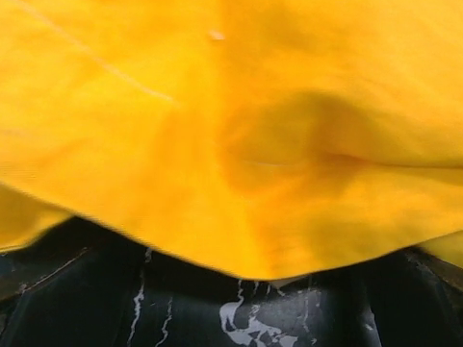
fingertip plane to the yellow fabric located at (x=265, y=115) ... 0.011 meters
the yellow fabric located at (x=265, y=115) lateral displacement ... right: 0.006 meters
